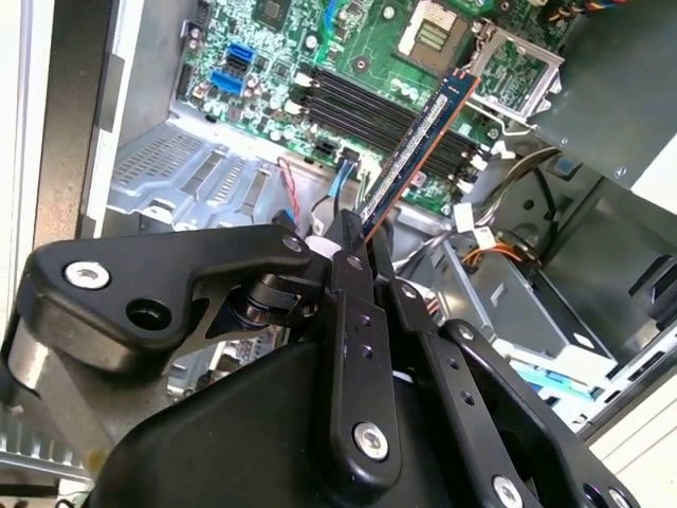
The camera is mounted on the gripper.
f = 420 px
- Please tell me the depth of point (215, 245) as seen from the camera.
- 3.6 inches
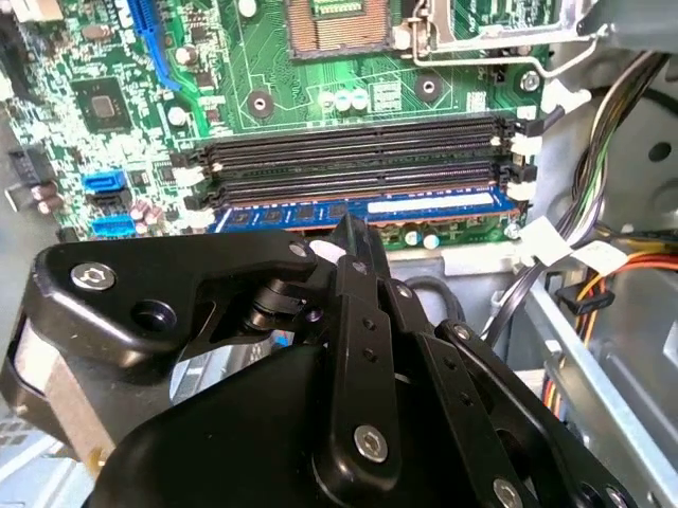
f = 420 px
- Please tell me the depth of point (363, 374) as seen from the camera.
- 3.0 inches
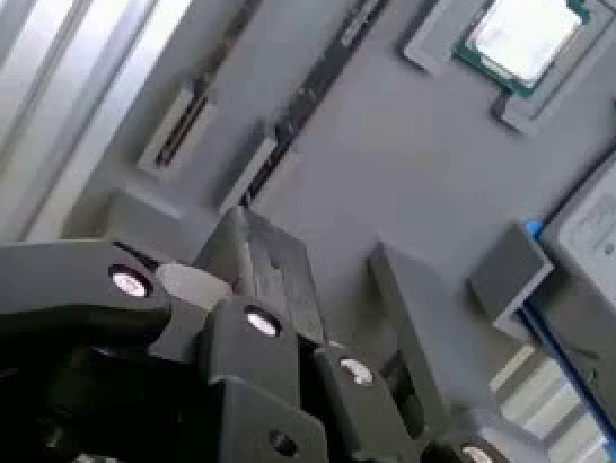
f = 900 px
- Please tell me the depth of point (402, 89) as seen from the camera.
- 13.9 inches
